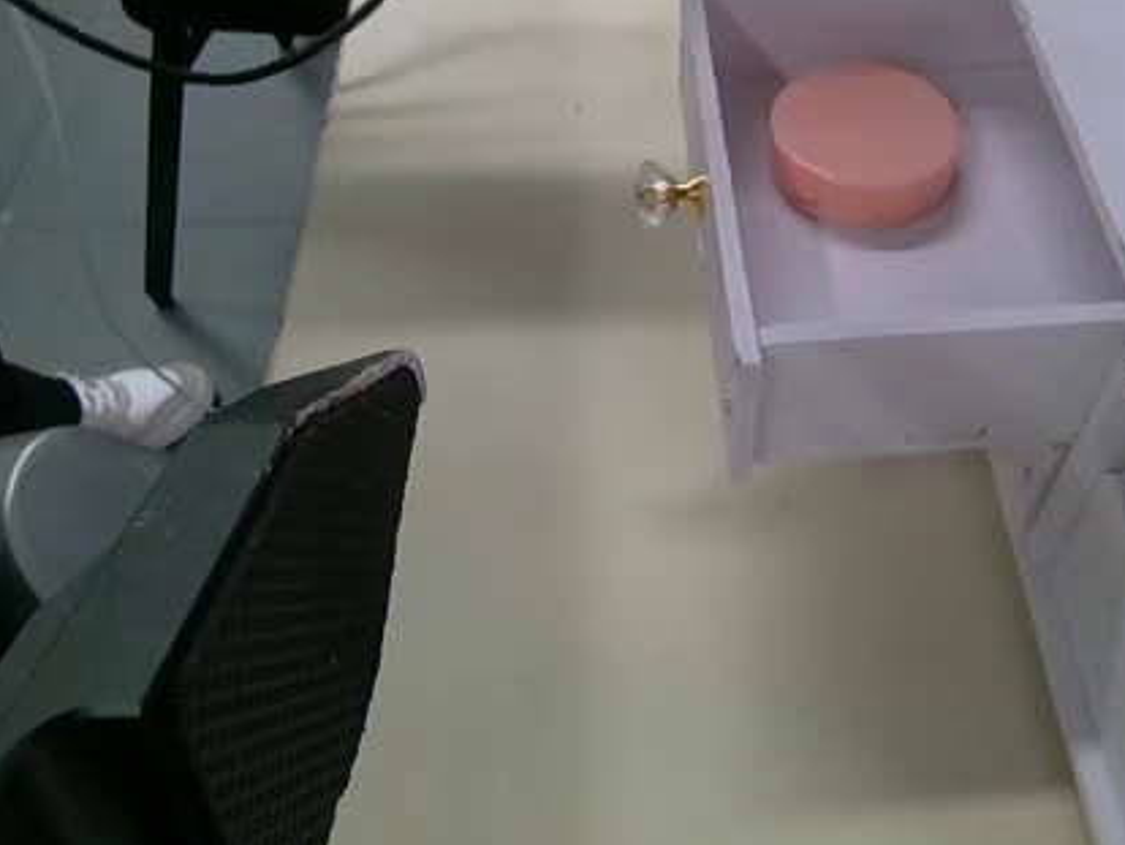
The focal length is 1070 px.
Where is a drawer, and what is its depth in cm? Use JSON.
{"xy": [968, 327], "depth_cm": 22.3}
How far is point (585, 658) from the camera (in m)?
0.295
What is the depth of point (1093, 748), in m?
0.265
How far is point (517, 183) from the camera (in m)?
0.418
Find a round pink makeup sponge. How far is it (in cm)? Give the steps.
Location: (865, 137)
Edge pixels: (773, 145), (957, 145)
Span in pixels = 957 - 773 = 184 px
True span ~ 5.2 cm
Distance from the camera = focal length * true span / span in pixels = 1070 * 5.2 / 184 = 30.2 cm
